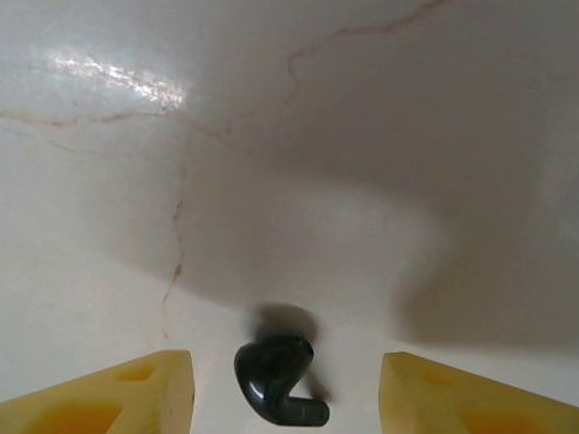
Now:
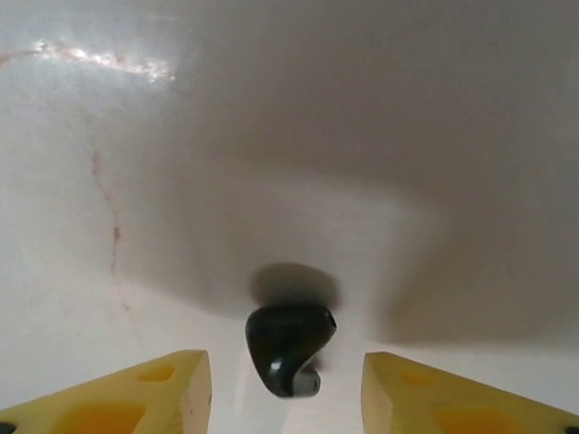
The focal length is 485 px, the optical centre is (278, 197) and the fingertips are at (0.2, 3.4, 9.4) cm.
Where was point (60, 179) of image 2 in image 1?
[141, 217]
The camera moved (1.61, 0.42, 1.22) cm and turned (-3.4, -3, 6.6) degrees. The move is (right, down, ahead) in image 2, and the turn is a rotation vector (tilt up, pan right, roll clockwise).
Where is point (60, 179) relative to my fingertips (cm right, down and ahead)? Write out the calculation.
Match in image 1: (141, 217)
Lens distortion: small
Corrected for the turn = (141, 217) rotated by (3.4, 3, -6.6) degrees = (170, 202)
Shift in x = 170 - 60 = 110 px
Pixels from centre = 170 - 278 = -108 px
Depth = (focal length * move right - pixels from centre * move ahead) / shift = (485 * 1.61 - (-108) * 1.22) / 110 = (780.85 - (-131.76)) / 110 = 912.61 / 110 = 8.3 cm
Right of the camera = (x - centre x) * depth / focal length = (60 - 278) * 8.3 / 485 = -3.7 cm
Down from the camera = (y - centre y) * depth / focal length = (179 - 197) * 8.3 / 485 = -0.3 cm
From the fingertips = (right, down, depth) - fingertips = (-3.7, -0.3, 8.3) - (0.2, 3.4, 9.4) = (-3.9, -3.7, -1.1) cm
Would closing now pinch that exact spot? no
